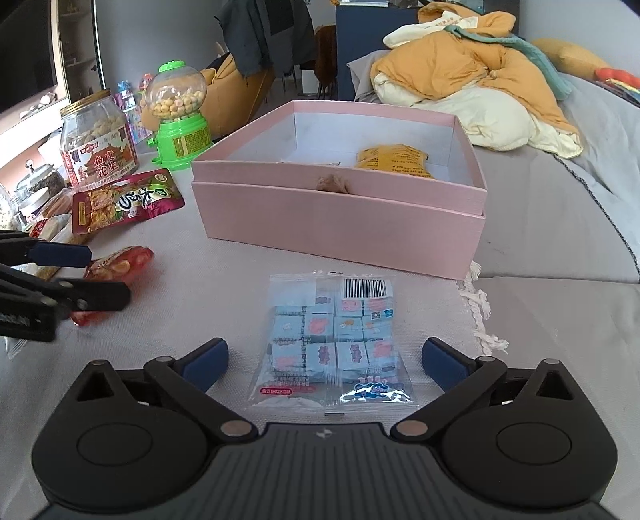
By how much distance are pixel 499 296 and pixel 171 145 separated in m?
0.43

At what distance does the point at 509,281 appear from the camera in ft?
1.00

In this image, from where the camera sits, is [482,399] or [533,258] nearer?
[482,399]

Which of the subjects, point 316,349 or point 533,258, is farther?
point 533,258

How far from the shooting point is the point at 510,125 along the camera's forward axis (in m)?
0.52

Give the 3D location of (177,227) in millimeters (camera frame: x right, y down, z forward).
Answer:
(-131, -38, 243)

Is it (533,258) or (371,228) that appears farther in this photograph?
(533,258)

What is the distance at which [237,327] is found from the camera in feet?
0.54

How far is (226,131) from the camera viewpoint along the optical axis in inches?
57.90

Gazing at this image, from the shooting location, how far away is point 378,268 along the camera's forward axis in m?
0.20

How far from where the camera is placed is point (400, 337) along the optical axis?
6.16 inches

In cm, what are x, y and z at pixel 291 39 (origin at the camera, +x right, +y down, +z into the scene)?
(-14.8, -106.0, 107.1)

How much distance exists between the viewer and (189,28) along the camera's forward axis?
2.60 meters

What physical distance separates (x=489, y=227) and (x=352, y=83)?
123.7 centimetres

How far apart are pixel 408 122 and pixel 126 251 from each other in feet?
1.00

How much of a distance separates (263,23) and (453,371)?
4.689ft

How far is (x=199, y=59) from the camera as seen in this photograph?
116.54 inches

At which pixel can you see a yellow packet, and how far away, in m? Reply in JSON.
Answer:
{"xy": [395, 161], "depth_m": 0.265}

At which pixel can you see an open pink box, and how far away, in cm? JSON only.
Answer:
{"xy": [341, 225], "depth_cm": 18.3}
